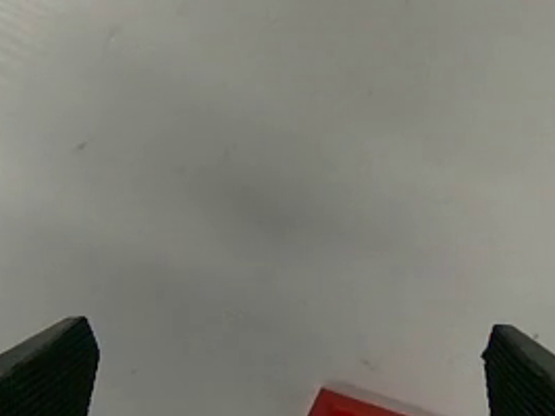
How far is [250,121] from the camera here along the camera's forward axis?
11.74 inches

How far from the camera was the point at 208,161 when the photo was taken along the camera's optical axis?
0.298 metres

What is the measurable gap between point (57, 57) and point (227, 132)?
0.208 feet

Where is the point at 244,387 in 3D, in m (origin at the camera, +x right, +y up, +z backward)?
(-0.013, -0.071, -0.322)

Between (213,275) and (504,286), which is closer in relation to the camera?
(213,275)

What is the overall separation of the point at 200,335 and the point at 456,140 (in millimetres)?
125

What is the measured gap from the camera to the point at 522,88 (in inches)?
12.60

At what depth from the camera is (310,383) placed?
32.9 cm

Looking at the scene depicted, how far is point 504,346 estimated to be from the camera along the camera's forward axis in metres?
0.137

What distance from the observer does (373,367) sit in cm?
33.4

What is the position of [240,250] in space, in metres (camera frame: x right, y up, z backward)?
(-0.014, -0.016, -0.309)

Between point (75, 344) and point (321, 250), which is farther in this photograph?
point (321, 250)

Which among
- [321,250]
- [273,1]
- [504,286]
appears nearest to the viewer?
[273,1]

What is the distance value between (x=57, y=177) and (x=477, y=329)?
181 millimetres

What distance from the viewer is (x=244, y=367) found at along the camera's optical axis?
1.050 ft

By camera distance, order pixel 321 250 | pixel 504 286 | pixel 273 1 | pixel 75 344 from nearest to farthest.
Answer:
pixel 75 344 → pixel 273 1 → pixel 321 250 → pixel 504 286

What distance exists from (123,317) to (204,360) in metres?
0.036

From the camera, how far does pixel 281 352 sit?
323 millimetres

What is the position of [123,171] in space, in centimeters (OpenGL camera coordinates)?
(-5.4, 1.3, -29.2)

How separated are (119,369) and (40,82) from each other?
4.30 inches

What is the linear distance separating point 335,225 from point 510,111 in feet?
0.275

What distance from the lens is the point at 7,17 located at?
0.893 feet
